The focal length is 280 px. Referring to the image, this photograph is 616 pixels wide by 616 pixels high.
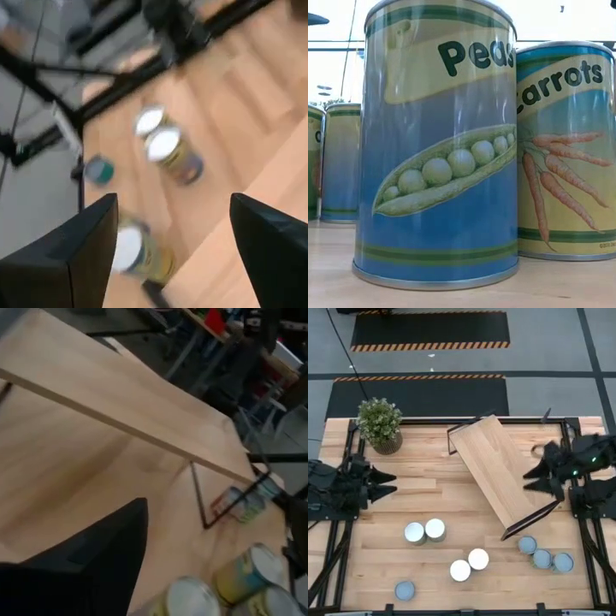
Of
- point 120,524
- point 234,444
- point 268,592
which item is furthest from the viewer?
point 234,444

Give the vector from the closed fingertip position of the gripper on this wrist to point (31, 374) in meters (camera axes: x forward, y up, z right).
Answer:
(0.229, 0.118, -0.162)

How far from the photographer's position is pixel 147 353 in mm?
3570

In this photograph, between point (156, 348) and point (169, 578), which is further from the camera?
point (156, 348)

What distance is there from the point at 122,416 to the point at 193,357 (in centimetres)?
379.9

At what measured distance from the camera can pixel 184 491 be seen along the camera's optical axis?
1.914 ft

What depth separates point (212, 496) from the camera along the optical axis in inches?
24.56

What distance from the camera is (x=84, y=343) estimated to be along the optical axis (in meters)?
0.453

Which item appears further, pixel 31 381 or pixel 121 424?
pixel 121 424

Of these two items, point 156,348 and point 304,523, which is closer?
point 304,523

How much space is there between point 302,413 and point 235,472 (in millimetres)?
4099

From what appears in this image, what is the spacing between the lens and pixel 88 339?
0.472 metres

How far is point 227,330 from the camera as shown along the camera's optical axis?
9.531 ft

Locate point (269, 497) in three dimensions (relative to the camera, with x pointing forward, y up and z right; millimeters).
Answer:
(628, -85, 275)

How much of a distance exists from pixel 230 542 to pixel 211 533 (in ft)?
0.161

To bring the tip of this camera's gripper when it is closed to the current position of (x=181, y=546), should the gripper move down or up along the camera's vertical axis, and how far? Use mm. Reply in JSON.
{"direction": "down", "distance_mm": 125}

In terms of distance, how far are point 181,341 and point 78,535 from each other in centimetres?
447.9

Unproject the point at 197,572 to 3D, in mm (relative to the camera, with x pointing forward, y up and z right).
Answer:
(450, -183, 72)

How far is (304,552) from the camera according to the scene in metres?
0.087

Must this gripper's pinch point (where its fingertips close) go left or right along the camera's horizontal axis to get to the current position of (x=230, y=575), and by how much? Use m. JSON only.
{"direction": "right", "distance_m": 0.093}

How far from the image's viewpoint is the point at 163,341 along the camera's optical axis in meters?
4.297

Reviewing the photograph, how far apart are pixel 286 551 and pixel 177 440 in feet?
1.405

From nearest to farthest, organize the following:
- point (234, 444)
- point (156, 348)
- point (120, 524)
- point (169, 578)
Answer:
point (120, 524), point (169, 578), point (234, 444), point (156, 348)

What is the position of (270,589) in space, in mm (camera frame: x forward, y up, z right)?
(369, -181, 165)

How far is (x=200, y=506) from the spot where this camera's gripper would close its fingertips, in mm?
481

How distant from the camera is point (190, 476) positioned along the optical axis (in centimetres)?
63.3

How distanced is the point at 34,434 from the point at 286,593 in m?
0.462
